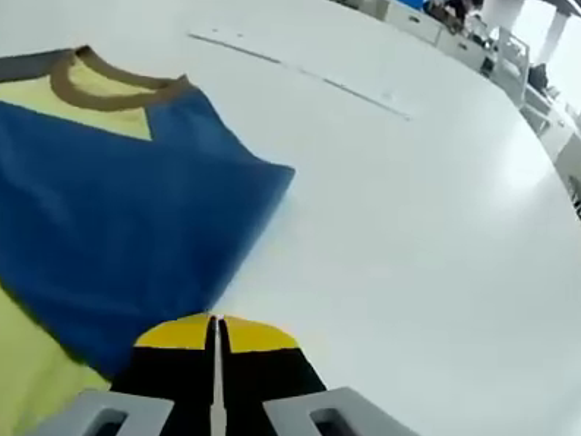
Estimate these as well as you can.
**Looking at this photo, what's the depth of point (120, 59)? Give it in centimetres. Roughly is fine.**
24

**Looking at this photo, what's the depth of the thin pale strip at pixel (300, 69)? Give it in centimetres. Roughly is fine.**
33

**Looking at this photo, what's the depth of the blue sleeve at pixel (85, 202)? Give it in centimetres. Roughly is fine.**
14

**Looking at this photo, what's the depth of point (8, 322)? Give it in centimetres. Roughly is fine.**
9

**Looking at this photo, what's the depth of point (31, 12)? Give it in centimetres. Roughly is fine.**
28

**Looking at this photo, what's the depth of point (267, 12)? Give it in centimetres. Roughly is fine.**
46

